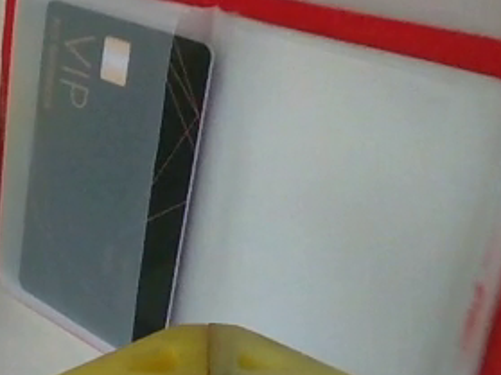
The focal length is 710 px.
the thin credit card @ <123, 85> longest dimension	8.7 centimeters
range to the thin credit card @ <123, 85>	18.3 centimeters
